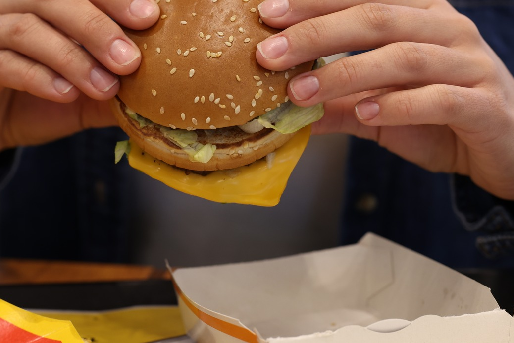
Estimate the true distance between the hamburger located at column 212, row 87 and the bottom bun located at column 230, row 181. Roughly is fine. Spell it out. Five centimetres
